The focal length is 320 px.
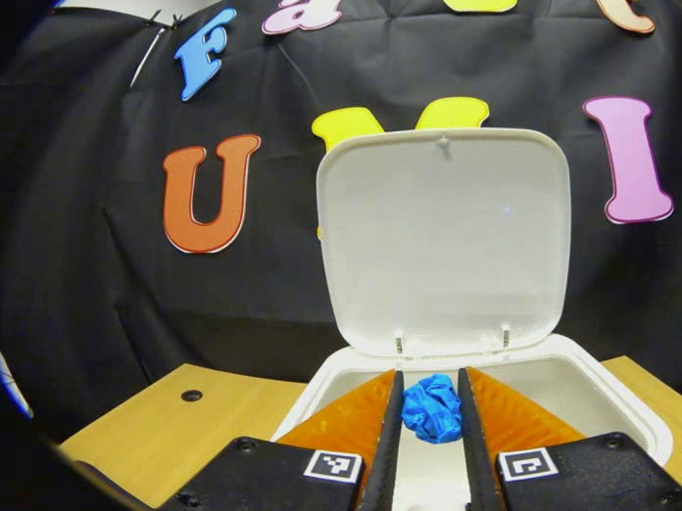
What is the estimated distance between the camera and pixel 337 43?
1.859 ft

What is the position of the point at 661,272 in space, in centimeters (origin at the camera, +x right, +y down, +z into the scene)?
(63.3, 5.3, 38.3)

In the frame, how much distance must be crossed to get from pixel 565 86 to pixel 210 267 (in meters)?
0.880

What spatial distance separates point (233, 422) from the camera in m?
0.479

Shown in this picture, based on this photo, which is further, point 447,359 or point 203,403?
point 203,403

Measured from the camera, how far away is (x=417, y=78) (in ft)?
1.725

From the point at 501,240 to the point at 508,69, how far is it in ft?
1.778

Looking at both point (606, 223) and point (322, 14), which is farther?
point (322, 14)

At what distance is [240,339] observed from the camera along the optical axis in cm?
65.2

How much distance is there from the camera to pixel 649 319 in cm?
40.2

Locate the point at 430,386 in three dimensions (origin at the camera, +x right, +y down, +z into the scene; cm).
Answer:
(3.9, 7.2, 13.5)

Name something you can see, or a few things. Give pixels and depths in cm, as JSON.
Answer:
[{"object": "blue crumpled paper", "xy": [432, 408], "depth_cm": 11.7}, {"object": "white bin", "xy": [645, 430], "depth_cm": 7.3}]

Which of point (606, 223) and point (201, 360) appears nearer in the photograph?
point (606, 223)

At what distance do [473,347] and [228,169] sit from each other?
62.9 centimetres

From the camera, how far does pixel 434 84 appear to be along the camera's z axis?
0.517m

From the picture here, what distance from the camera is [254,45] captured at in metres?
0.624

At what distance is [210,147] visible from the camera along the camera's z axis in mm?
658

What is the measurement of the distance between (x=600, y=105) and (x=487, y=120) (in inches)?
10.02
